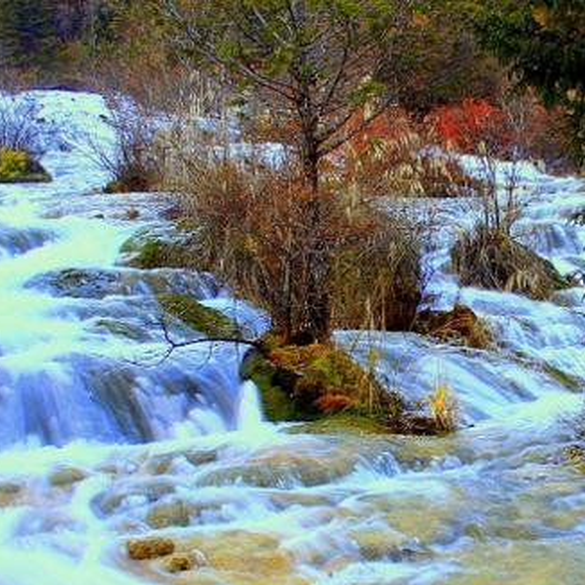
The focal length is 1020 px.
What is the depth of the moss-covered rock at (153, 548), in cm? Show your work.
Opposite edges: (125, 551), (175, 544)
Real size ≈ 22.3 cm
Size in pixels = √((175 − 125)² + (551 − 544)²) = 50 px
Distance from the camera = focal length × real size / size in pixels = 1020 × 22.3 / 50 = 454.9 cm
